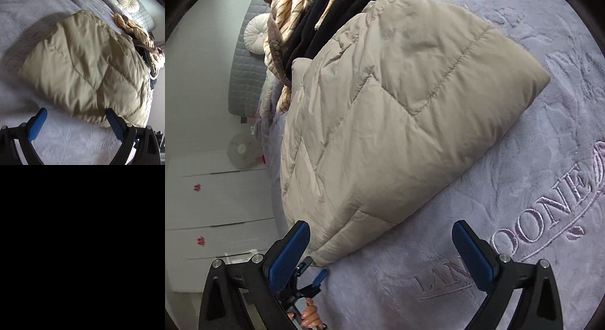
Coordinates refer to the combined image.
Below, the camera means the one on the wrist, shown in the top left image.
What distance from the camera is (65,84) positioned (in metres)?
0.09

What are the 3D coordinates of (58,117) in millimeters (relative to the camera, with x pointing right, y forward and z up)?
(-44, 130, -66)

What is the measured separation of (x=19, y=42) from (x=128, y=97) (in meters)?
0.23

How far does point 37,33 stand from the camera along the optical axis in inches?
4.63

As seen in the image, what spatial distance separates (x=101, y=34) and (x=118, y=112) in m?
0.15

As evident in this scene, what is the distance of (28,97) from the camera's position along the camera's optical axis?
0.10 metres

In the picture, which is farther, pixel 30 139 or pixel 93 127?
pixel 93 127

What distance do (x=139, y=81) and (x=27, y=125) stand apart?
0.23 meters

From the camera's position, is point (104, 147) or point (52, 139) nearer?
point (52, 139)

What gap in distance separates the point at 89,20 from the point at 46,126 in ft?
0.71

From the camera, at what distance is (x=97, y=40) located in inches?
5.19

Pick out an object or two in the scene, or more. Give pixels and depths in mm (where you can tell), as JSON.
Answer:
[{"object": "cream striped garment", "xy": [139, 33]}, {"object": "beige quilted puffer jacket", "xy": [82, 66], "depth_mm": 111}]

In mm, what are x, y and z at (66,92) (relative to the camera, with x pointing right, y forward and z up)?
(-20, 95, -12)

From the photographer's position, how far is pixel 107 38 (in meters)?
0.14

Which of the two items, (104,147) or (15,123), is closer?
(15,123)

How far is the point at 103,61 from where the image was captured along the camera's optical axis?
0.14 m

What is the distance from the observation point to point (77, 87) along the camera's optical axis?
0.343ft

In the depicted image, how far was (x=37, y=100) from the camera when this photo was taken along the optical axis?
113 millimetres
